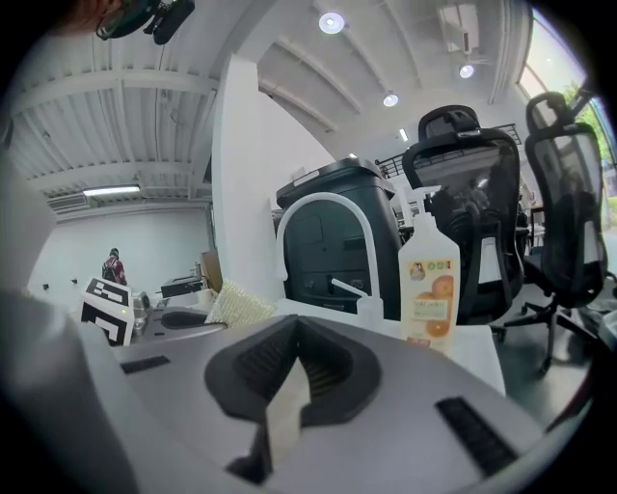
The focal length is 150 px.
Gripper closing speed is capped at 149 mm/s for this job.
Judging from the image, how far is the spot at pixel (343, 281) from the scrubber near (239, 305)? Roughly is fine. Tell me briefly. I get 18 inches.
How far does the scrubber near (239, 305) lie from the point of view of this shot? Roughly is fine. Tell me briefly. Roughly 8 inches from the viewpoint.
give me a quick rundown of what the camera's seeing Fisheye view of a bright, white-walled indoor space, with a grey and black gripper across the bottom. Just past it are a white faucet, a pump bottle with an orange-fruit label and a textured cream-coloured pad, with a big dark bin-like container behind. Black mesh office chairs are on the right and a person is standing far off on the left.
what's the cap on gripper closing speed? 149 mm/s
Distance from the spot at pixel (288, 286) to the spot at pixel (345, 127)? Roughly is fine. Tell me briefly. 242 inches or so.
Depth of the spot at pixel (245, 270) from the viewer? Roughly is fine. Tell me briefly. I'd estimate 23 inches.
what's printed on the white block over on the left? black square-style marker patterns
